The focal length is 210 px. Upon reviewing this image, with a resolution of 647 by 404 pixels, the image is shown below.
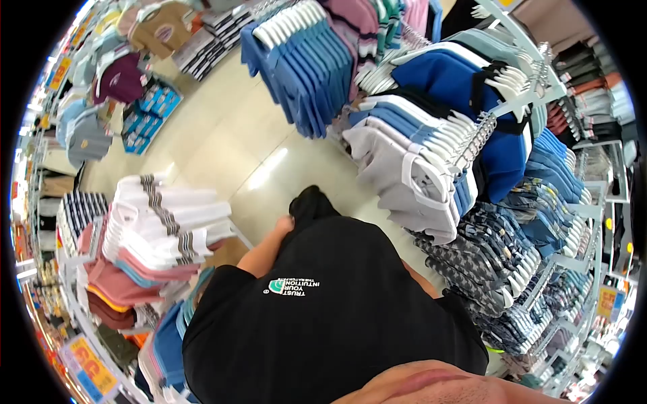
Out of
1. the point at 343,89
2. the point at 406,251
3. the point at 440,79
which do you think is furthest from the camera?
the point at 406,251

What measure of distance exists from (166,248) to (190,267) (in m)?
0.17

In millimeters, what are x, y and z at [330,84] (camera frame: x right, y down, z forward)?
(2, -408, 582)

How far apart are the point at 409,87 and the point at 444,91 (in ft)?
0.45

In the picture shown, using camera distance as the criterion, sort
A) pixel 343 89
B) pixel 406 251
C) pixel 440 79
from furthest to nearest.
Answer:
1. pixel 406 251
2. pixel 343 89
3. pixel 440 79

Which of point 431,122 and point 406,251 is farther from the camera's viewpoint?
point 406,251

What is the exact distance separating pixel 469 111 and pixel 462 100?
0.03 m

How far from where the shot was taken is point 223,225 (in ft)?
3.84

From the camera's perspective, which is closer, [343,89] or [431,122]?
[431,122]

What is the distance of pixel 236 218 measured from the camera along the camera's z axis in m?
1.58

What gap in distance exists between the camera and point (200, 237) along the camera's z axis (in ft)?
2.60

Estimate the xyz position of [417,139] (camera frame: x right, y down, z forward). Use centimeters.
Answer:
(22.0, -17.9, 46.5)

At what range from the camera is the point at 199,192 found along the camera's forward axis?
133.4 cm

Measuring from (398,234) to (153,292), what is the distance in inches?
60.94

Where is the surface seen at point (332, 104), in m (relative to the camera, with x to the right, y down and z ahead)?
(0.012, -0.388, 0.688)

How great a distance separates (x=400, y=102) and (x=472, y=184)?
1.058ft

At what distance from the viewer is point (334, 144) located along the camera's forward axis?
4.859 ft

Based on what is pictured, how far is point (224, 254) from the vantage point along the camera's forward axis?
63.58 inches

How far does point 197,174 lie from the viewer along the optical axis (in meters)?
1.56

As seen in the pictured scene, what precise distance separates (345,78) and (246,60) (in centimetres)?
47.6

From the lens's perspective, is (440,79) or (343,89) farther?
(343,89)

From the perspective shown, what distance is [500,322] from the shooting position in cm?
61.5

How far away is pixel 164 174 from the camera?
155.7 centimetres
